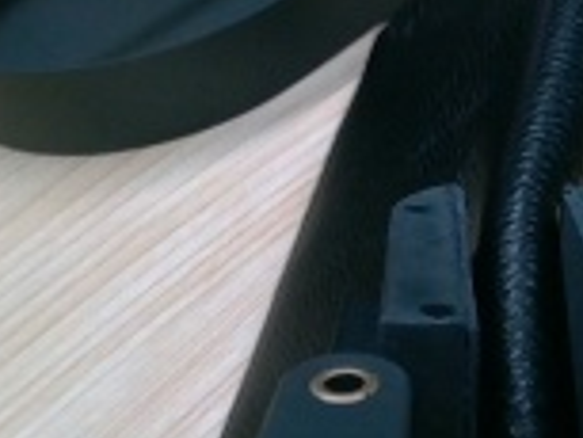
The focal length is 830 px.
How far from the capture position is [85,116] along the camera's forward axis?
0.828 ft

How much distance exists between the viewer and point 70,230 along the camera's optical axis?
24.1 centimetres

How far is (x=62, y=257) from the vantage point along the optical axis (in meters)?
0.23

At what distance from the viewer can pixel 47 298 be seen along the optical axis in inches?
8.78

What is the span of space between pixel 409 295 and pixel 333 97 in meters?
0.18

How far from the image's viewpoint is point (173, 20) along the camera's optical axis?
0.31 meters

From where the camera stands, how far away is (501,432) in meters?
0.09

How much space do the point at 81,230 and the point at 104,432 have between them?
69 millimetres

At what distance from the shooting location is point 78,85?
24.4cm

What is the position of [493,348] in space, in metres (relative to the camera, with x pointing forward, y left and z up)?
(0.097, -0.024, -0.016)

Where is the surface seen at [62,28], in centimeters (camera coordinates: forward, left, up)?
(32.5, 8.3, 7.1)

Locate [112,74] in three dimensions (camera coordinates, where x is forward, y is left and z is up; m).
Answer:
(0.241, 0.048, 0.040)

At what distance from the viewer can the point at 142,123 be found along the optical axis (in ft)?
0.83

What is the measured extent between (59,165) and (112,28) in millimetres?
77

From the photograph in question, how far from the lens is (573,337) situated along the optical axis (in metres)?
0.09

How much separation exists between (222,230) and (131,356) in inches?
1.66

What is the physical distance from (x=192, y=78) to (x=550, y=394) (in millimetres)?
177

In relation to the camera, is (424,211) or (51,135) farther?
(51,135)

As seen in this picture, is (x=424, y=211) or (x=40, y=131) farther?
(x=40, y=131)
